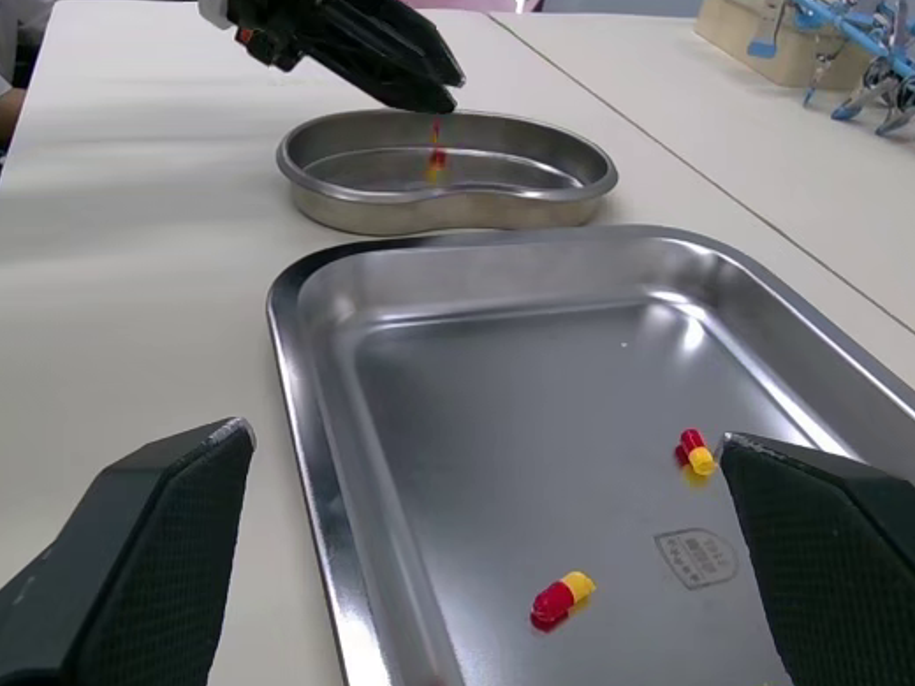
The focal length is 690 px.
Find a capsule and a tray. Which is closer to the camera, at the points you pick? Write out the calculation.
Capsule: pixel (574, 588), depth ≈ 18.9 cm
Tray: pixel (551, 162), depth ≈ 40.6 cm
Comparison: 18.9 < 40.6
Answer: capsule
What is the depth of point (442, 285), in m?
0.28
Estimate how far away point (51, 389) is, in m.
0.24
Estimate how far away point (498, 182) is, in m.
0.39
